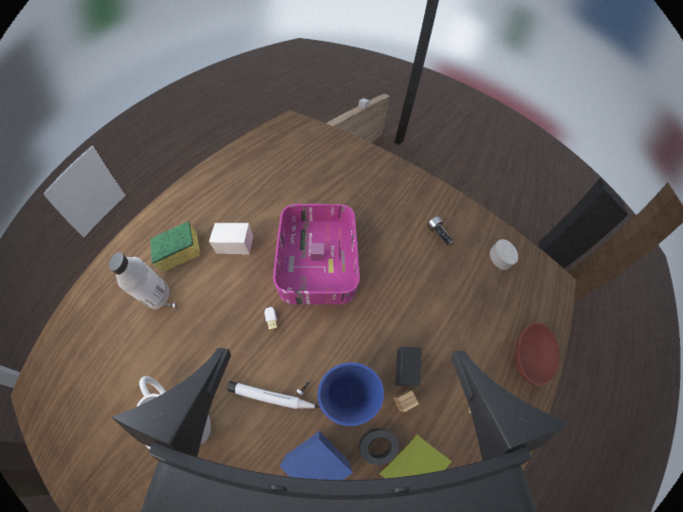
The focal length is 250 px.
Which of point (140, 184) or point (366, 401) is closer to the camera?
point (366, 401)

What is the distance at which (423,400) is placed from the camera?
1.017ft

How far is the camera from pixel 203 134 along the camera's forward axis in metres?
1.87

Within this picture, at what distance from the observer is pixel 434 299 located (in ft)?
1.29

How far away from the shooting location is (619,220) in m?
0.80

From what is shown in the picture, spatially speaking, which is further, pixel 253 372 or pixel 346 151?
pixel 346 151

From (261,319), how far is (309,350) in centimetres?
8.7

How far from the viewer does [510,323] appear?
37.4cm

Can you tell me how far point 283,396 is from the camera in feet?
0.96

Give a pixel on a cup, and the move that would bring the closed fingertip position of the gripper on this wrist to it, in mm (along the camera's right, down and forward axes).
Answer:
(350, 393), offset (13, 143, 203)

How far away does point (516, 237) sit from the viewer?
477 mm

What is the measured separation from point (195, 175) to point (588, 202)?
1.86 m

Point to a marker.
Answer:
[267, 396]

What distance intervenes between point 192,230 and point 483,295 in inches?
21.13

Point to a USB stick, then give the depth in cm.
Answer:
(270, 318), 35.0 cm

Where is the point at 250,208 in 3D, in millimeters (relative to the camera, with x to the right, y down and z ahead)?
(-177, -94, 463)

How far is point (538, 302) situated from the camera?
0.40 m

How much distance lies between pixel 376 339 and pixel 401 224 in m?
0.23

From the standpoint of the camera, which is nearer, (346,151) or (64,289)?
(346,151)

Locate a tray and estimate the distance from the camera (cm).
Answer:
(317, 273), 40.0 cm

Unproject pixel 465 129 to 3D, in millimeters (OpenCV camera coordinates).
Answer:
(1302, -1332, 2191)

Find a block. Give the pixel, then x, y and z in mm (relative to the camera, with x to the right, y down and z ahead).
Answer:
[316, 460], at (-28, 231, 218)
